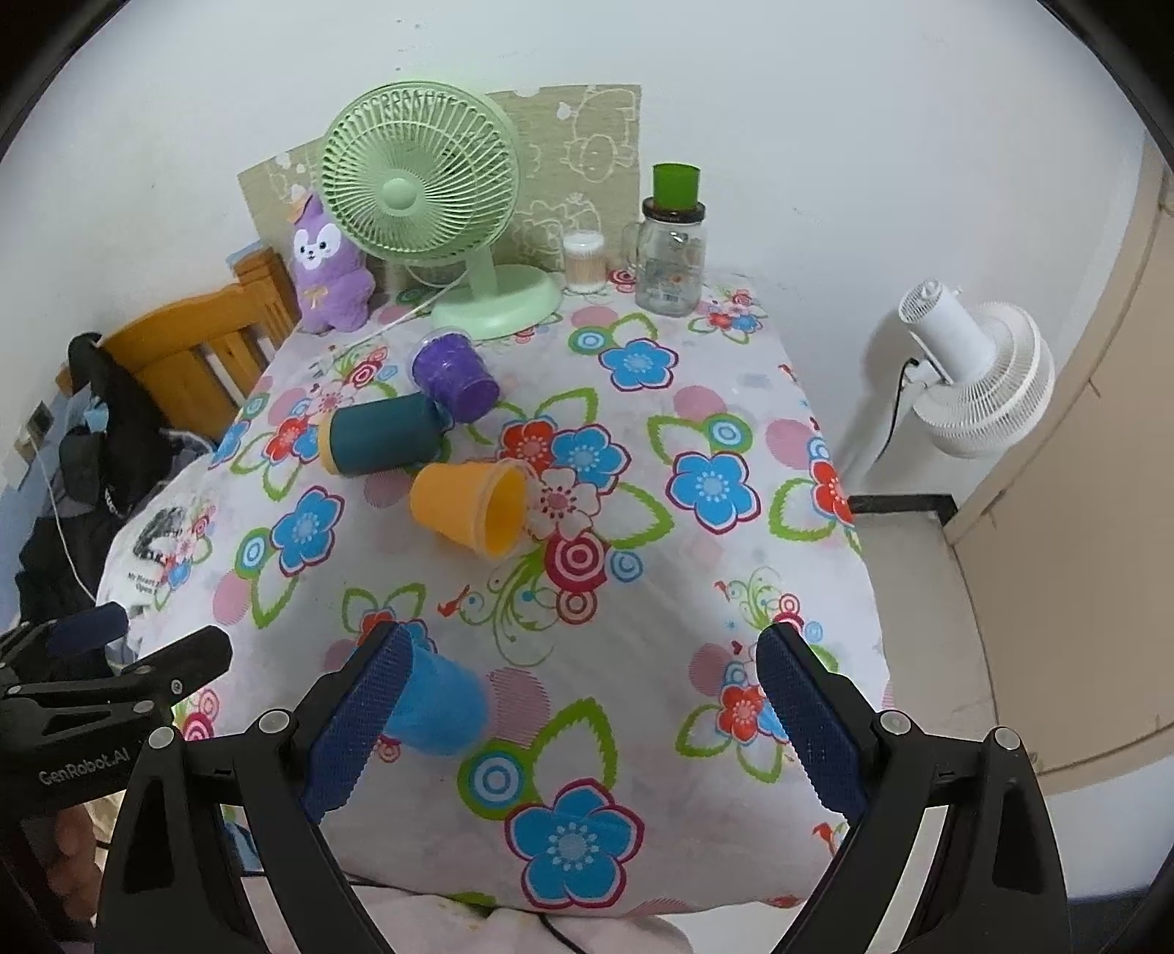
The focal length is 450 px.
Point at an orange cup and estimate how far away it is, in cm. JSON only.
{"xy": [475, 501], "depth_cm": 29.7}
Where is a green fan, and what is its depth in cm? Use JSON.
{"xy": [417, 170], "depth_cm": 30.2}
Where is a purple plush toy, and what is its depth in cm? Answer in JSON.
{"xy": [332, 279], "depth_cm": 49.6}
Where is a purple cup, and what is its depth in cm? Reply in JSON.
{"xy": [450, 372], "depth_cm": 39.5}
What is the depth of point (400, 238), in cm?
37.0
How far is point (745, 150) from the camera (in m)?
0.441
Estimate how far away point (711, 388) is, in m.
0.443
